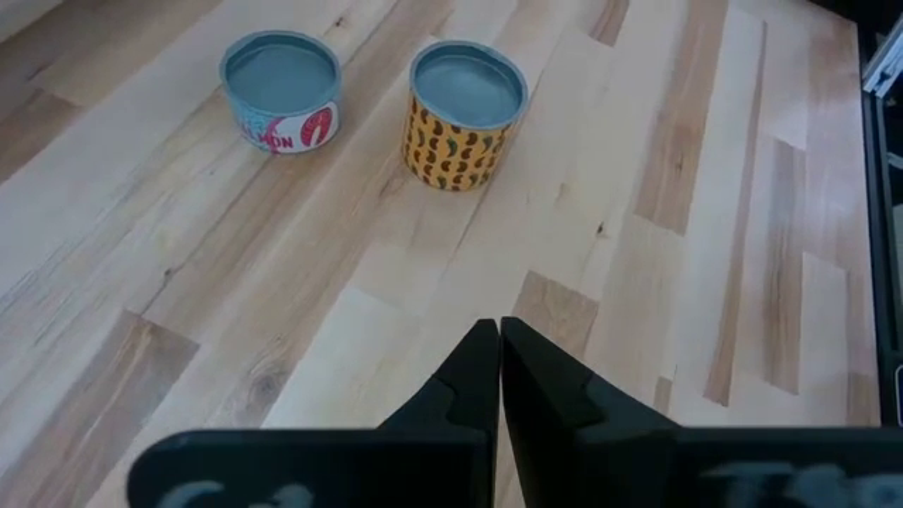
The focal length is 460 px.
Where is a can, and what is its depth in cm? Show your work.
Position in the image: (280, 69)
Endpoints: (280, 31), (280, 153)
Apparent size = 153 - 31 = 122 px
Real size ≈ 7.0 cm
Distance = focal length * real size / apparent size = 460 * 7.0 / 122 = 26.4 cm
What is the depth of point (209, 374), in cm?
21.7
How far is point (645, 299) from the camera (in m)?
0.280
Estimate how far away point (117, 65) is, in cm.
27.5
